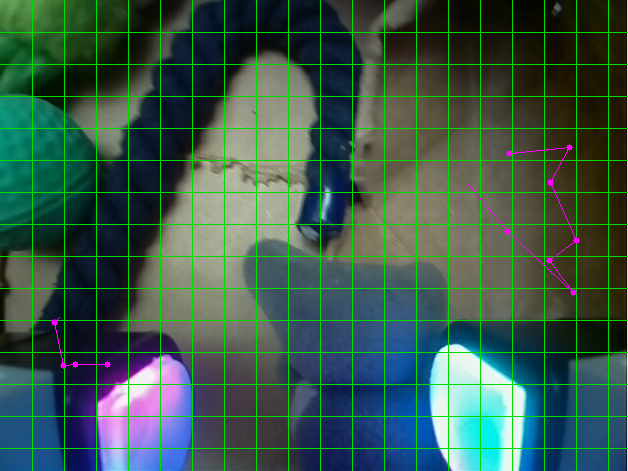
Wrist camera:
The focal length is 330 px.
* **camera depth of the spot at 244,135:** 10.4 cm
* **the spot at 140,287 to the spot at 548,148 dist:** 13.3 cm
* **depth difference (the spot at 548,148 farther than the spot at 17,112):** 2.6 cm
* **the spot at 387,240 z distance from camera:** 10.4 cm
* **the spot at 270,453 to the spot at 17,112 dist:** 11.5 cm
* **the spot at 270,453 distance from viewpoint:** 9.8 cm
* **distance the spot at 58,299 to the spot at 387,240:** 9.6 cm
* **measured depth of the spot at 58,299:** 8.2 cm
